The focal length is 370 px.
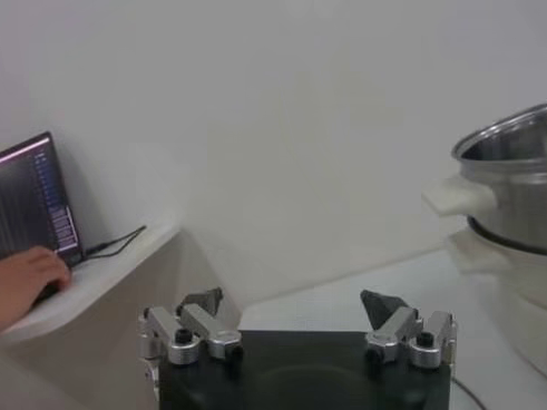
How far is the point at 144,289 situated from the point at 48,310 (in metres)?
0.336

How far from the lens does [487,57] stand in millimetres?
566

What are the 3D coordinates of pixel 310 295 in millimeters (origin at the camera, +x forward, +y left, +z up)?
(641, -64, -159)

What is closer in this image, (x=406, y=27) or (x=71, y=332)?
(x=406, y=27)

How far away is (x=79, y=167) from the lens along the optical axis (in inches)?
28.41

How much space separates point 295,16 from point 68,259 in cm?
59.9

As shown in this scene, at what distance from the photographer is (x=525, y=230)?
0.869ft

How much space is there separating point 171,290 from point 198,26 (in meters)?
0.494

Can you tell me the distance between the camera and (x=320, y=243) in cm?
66.3

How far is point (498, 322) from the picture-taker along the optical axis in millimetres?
390

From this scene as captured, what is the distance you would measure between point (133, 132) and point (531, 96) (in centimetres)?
67.7

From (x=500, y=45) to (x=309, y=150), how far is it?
1.101 feet

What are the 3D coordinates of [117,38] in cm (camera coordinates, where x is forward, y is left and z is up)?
(66.1, 27.9, 29.7)

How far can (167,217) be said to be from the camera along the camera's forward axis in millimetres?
708

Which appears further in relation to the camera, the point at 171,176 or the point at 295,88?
the point at 171,176

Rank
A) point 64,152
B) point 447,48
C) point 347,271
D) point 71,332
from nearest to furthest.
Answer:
point 447,48 < point 347,271 < point 64,152 < point 71,332

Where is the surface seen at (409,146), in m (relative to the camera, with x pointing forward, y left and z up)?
(0.608, -0.226, 0.097)

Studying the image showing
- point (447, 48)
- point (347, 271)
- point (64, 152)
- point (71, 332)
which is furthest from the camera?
point (71, 332)

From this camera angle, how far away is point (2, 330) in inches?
16.05

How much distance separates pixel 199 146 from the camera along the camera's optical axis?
0.669 metres

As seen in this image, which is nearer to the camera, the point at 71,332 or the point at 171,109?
the point at 171,109

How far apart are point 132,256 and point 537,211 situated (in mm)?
495

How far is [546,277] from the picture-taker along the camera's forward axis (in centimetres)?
26.3
